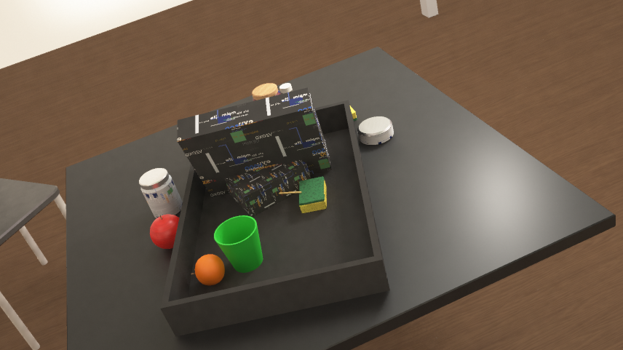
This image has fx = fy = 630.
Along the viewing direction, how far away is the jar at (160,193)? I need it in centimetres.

142

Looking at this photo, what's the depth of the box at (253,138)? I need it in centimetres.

134

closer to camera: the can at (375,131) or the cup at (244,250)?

cup

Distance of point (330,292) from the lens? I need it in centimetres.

110

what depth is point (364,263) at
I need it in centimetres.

107

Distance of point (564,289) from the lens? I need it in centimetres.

197

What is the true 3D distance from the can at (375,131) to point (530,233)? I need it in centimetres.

48

